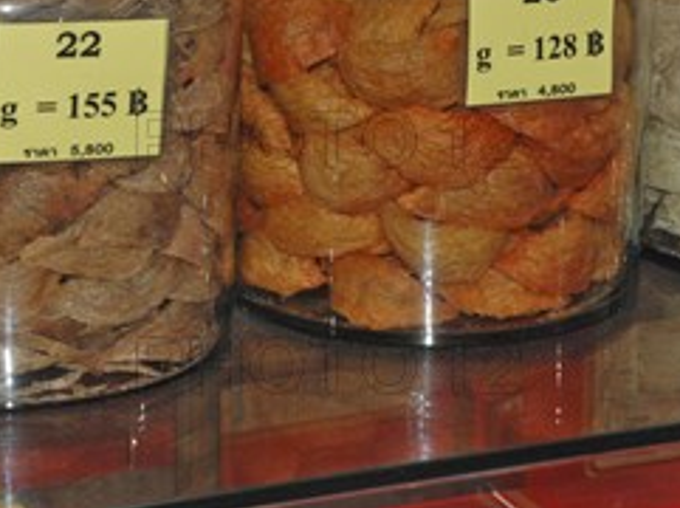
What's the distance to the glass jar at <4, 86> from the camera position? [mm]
Approximately 1722 mm
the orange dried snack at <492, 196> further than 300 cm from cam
No
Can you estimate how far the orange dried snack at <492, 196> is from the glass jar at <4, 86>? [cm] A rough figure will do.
Approximately 25 cm
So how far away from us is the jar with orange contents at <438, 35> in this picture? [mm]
Approximately 1809 mm
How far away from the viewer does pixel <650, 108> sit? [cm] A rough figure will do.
Approximately 196 cm
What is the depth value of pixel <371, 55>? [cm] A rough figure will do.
Approximately 181 cm
